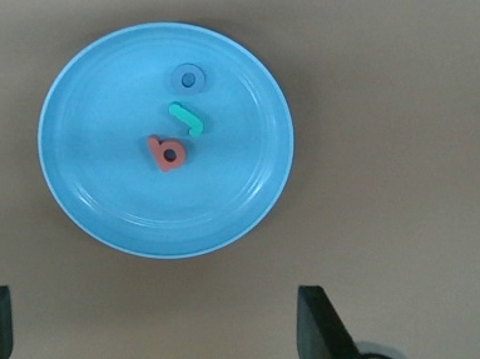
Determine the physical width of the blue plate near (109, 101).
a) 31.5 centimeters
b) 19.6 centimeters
b)
